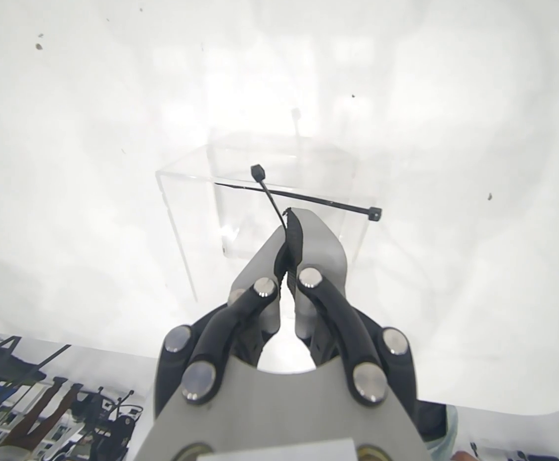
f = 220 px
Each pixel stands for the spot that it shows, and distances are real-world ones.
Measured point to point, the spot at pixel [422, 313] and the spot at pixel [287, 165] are 16.4 cm apart.
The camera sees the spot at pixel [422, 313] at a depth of 17.3 cm.
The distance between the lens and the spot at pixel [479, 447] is 195.2 cm.
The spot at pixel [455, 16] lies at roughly 7.4 cm from the camera.
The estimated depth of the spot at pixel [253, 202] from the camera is 14.9 cm.
